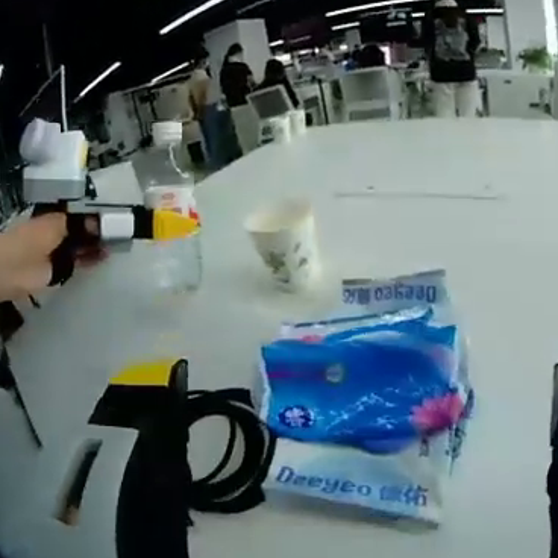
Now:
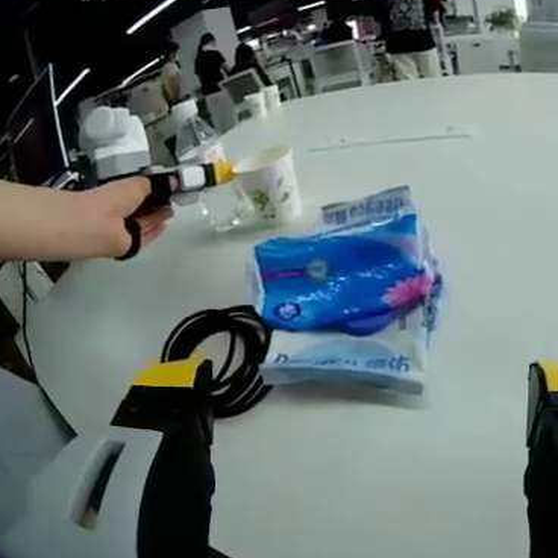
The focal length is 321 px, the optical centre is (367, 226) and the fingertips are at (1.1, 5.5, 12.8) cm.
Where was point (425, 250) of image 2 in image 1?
[459, 363]
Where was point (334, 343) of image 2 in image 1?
[346, 460]
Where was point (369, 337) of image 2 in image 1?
[385, 457]
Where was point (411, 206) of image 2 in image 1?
[446, 299]
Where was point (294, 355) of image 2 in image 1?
[301, 470]
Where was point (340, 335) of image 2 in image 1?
[353, 451]
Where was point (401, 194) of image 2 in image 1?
[434, 281]
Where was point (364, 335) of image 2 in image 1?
[381, 454]
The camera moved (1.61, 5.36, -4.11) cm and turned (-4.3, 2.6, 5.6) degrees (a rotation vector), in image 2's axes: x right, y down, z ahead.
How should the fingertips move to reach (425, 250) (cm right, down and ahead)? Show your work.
Same point in image 1: (459, 363)
Lens distortion: too large to triangulate
Depth by eye ≈ 24.7 cm
Right of the camera = (x − centre x) × depth / focal length = (425 − 367) × 24.7 / 321 = 4.5 cm
Down from the camera = (y − centre y) × depth / focal length = (250 − 226) × 24.7 / 321 = 1.8 cm
From the fingertips = (right, down, depth) − fingertips = (4.5, 1.8, 24.7) − (1.1, 5.5, 12.8) = (3.4, -3.7, 11.9) cm
Would closing now pinch that exact spot? no
